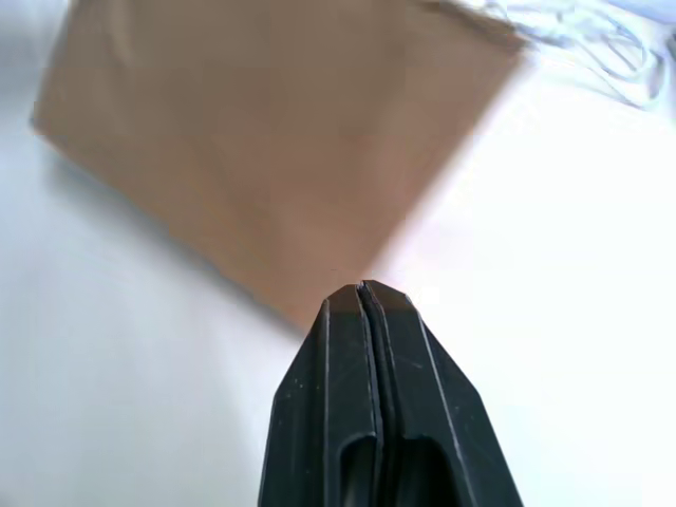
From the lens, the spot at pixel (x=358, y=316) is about 7.4 cm away.
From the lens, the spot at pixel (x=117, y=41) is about 16.6 cm away.
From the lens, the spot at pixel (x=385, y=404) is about 6.0 cm away.
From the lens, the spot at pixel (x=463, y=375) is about 6.6 cm away.
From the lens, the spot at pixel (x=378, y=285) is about 8.8 cm away.
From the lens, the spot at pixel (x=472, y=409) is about 6.1 cm away.
